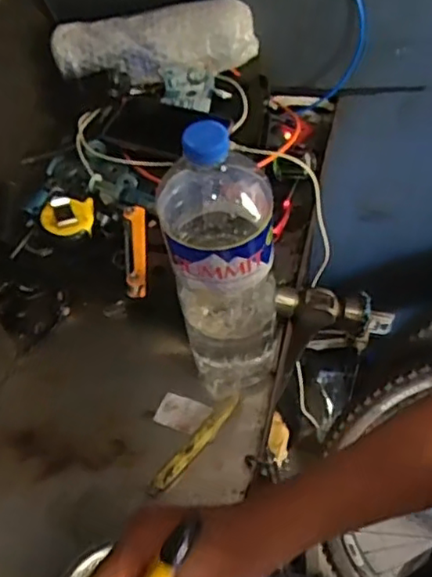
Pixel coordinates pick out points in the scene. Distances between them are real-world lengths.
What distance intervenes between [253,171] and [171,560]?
0.288m

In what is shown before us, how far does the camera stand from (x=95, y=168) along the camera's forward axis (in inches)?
29.36

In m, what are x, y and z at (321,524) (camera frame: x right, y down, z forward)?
(0.068, 0.153, 0.391)

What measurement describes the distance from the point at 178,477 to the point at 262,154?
374 millimetres

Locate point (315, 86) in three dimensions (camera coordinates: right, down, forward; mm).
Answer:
(137, -278, 869)

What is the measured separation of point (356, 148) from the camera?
0.958m

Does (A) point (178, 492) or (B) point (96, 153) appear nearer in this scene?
(A) point (178, 492)

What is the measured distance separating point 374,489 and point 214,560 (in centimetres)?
11.3

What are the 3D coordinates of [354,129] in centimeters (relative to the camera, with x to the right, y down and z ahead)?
(20.5, -23.4, 92.8)

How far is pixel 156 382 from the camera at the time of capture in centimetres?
66.6

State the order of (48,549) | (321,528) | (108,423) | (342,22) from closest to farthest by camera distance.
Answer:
(321,528)
(48,549)
(108,423)
(342,22)

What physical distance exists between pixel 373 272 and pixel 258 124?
489 mm

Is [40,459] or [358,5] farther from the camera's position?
[358,5]

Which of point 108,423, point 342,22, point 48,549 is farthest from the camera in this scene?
point 342,22

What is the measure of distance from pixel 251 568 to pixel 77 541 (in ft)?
0.850

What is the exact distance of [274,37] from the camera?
825 mm

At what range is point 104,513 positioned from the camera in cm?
58.7

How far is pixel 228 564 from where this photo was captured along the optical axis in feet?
1.229

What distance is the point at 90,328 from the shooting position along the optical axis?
0.708 meters

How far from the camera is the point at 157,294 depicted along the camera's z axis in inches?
27.18

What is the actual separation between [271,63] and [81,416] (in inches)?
21.05

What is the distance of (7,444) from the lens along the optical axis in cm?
63.8
